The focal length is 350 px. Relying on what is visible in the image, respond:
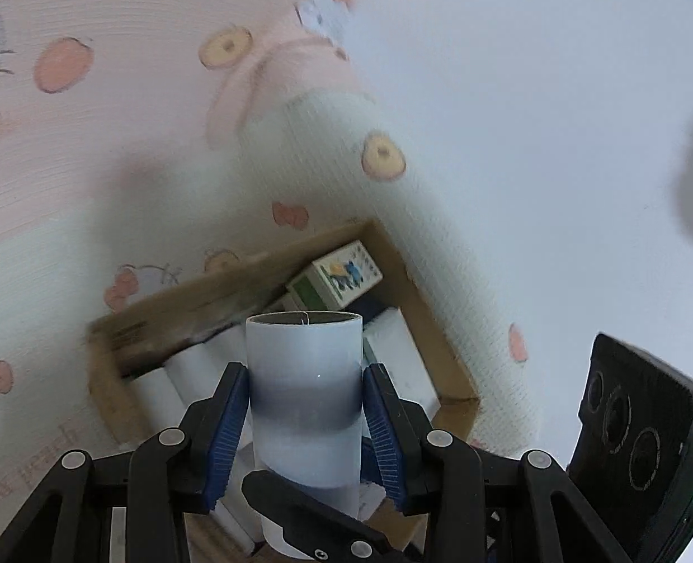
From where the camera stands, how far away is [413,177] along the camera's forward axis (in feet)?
1.18

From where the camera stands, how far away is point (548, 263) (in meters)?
0.38

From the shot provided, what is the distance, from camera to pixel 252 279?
0.841 feet

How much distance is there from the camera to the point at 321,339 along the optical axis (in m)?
0.11

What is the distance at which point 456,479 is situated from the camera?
0.206 feet

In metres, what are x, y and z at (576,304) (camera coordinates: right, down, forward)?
(0.303, 0.029, 0.377)

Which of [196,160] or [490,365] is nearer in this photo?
[490,365]

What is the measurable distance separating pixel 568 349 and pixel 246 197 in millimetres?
488

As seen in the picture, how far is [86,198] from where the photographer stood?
323 mm

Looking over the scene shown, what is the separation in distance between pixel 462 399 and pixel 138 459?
0.36 metres

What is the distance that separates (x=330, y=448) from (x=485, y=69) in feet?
1.45

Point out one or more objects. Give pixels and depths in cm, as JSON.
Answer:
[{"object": "white wall", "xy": [542, 81], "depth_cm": 32.1}, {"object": "open cardboard box", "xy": [229, 282], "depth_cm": 22.8}, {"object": "white cardboard tube", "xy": [304, 360], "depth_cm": 10.8}]

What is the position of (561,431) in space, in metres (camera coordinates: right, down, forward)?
(0.317, 0.212, 0.393)

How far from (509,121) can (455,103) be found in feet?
0.24

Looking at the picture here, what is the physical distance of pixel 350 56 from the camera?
392 mm

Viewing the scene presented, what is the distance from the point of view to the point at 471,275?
0.36 metres
